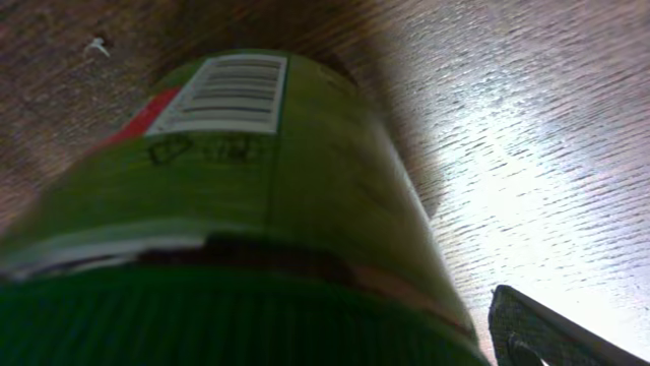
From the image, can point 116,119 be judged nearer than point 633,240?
Yes

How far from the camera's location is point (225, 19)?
0.070 metres

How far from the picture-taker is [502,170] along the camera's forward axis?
98 millimetres

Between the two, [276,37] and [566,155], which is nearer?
[276,37]

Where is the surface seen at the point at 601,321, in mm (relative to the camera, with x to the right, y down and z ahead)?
(131, 66, 153)

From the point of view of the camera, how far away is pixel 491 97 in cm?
8.4

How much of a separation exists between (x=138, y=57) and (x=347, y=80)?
0.048m

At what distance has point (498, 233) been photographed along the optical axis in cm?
11.4

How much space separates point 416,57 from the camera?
77 mm

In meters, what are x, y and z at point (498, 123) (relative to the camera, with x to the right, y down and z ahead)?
(0.048, -0.016, 0.089)

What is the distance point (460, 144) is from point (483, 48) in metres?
0.026

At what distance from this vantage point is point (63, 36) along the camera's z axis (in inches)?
2.79

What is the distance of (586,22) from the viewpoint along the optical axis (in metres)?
0.075

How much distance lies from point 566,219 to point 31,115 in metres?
0.161

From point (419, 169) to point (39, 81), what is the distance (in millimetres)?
99

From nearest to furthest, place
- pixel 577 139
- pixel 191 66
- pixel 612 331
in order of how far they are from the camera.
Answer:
pixel 191 66 < pixel 577 139 < pixel 612 331

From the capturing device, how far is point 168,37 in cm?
7.2
